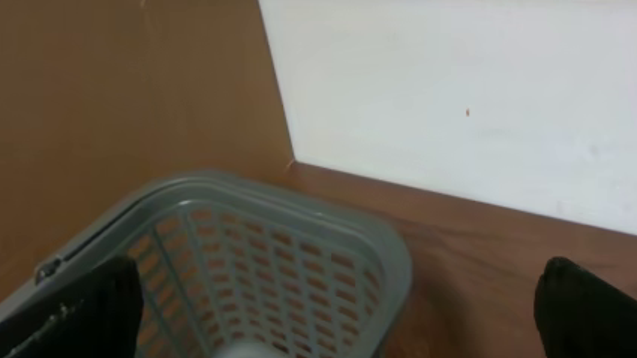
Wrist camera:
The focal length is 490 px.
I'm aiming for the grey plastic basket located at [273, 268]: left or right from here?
left
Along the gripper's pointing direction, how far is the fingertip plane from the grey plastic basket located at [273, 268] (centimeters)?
30.5
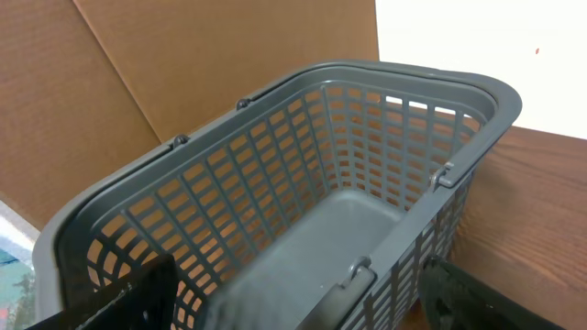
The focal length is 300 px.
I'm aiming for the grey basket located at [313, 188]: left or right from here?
right
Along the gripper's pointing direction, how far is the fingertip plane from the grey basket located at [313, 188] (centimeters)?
39.0
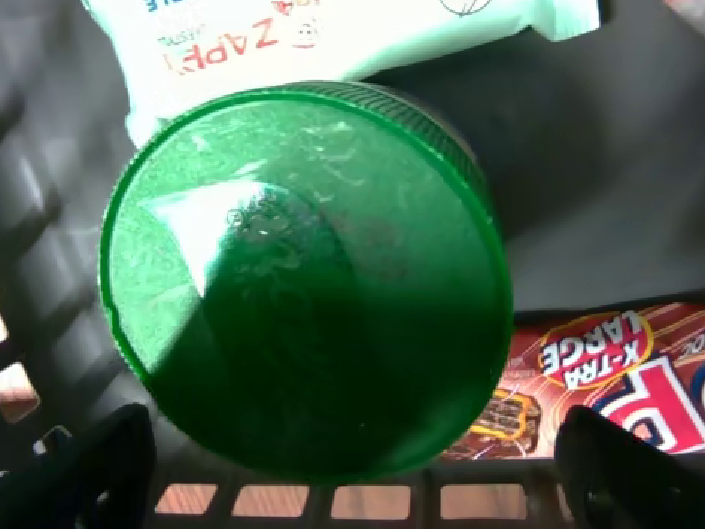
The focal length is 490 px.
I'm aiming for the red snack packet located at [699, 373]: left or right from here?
right
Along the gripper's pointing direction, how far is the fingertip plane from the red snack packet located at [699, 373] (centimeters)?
3.6
